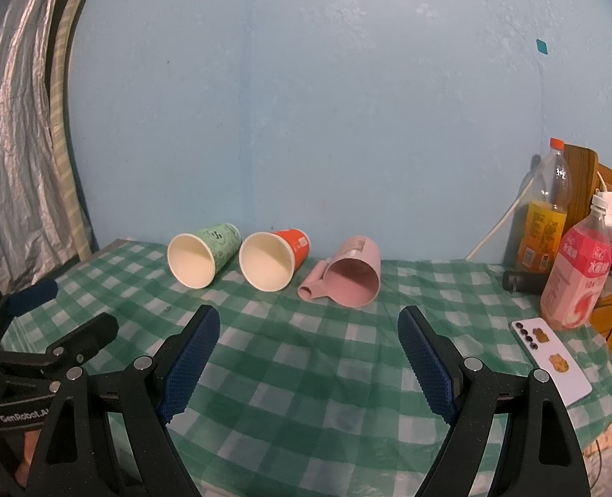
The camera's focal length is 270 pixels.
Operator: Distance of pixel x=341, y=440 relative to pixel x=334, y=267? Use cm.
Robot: 23.1
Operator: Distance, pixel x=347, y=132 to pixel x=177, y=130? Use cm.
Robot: 32.0
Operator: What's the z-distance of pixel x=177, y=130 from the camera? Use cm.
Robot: 43.1
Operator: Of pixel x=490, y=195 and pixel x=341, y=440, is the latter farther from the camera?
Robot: no
